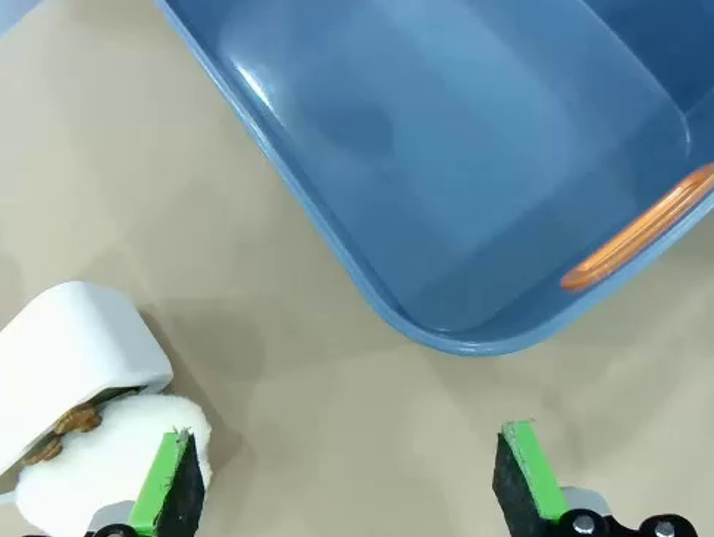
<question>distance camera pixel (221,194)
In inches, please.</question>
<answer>The distance from the camera to pixel (221,194) is 10.3 in.</answer>
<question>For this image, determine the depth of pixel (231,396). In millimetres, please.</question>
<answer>The distance between the lens and pixel (231,396) is 245 mm.</answer>
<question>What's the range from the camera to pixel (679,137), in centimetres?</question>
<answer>From where the picture was taken, pixel (679,137) is about 23.9 cm away.</answer>
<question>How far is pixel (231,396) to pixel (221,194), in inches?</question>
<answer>The actual distance between pixel (231,396) and pixel (221,194) is close to 3.9 in.</answer>
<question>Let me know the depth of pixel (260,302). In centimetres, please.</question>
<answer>Pixel (260,302) sits 25.1 cm from the camera.</answer>
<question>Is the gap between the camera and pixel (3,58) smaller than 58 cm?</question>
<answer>yes</answer>
